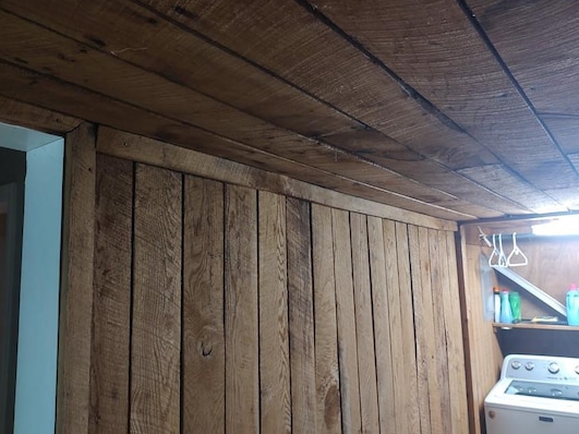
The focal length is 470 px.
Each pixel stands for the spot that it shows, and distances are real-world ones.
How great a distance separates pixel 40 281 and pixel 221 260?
51 centimetres

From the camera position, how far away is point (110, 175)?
109 centimetres

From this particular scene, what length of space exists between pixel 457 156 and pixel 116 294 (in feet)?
3.21

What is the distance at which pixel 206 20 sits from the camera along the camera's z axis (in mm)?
595

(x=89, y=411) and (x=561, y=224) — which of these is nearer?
(x=89, y=411)

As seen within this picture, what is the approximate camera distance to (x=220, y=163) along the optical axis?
4.45ft

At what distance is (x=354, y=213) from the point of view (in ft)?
6.76

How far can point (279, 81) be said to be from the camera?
0.79 m

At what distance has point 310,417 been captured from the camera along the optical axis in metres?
1.66

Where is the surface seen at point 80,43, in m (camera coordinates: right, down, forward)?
(-0.29, -0.24, 0.64)

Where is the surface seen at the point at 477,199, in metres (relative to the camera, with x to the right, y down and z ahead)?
(0.84, -0.08, 2.15)

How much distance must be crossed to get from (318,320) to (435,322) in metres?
1.14

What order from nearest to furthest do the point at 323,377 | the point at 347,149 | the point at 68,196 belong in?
the point at 68,196 < the point at 347,149 < the point at 323,377

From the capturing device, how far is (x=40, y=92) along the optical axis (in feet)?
2.69

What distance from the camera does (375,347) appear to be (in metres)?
2.09

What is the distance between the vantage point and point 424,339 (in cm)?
252

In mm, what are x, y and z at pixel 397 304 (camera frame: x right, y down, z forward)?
(519, 422, 2311)

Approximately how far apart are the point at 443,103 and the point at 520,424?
2571 millimetres

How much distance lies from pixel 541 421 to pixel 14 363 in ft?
8.83

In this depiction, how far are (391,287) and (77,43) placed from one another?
192 cm

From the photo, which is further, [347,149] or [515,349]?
[515,349]

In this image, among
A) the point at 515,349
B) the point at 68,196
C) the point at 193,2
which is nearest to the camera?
the point at 193,2
